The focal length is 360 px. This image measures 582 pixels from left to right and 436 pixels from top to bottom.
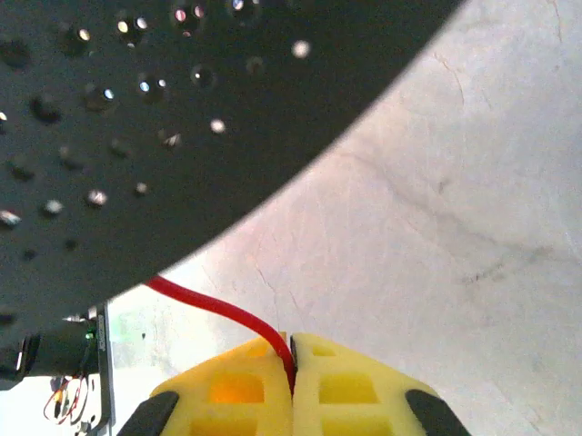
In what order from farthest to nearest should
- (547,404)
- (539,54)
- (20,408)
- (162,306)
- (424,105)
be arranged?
(20,408) → (162,306) → (424,105) → (539,54) → (547,404)

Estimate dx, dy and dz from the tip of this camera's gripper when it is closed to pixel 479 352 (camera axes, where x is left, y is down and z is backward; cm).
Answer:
(-9.4, 3.1, -8.3)

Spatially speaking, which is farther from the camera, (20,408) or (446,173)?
(20,408)

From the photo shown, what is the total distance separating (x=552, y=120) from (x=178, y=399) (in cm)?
21.7

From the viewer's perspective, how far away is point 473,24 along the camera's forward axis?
0.231m

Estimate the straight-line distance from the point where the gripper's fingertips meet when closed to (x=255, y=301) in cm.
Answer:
19.5

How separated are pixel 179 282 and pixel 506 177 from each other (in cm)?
29.4

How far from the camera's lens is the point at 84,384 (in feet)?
1.357

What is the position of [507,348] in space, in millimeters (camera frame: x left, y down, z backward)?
(-106, 62, -169)

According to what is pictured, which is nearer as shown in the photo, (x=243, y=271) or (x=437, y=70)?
(x=437, y=70)

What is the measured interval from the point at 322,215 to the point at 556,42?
0.170 m

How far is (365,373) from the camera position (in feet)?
0.230

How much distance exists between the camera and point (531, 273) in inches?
6.76

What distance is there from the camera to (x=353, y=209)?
0.250m

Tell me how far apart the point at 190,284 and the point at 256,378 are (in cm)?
29.0

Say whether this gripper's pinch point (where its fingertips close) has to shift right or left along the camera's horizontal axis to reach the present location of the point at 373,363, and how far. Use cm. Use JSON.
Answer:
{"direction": "right", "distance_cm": 1.6}

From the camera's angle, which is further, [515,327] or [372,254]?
[372,254]

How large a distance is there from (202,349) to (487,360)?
22.2 cm

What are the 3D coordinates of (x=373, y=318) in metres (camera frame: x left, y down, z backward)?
(-0.053, 0.060, -0.217)

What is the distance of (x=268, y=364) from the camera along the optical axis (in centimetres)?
7.5

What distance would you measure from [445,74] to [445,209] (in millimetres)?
94

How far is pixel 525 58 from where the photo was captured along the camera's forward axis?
0.203 meters

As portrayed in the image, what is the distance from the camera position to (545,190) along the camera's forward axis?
0.585ft

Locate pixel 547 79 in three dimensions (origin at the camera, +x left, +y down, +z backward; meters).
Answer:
(-0.142, -0.076, -0.193)

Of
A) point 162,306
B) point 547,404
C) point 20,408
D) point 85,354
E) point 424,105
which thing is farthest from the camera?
point 20,408

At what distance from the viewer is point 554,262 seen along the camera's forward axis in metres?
0.167

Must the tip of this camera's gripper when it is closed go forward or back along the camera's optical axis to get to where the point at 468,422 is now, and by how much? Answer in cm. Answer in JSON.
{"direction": "forward", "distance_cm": 7.8}
